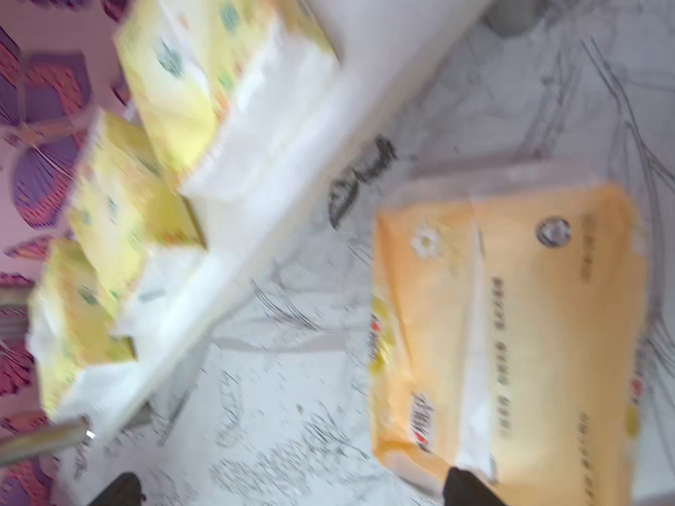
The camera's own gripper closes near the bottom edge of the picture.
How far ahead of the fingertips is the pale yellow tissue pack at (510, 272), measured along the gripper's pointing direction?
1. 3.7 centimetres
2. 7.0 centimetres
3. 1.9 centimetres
2

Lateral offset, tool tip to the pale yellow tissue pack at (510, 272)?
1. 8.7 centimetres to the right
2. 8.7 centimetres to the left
1

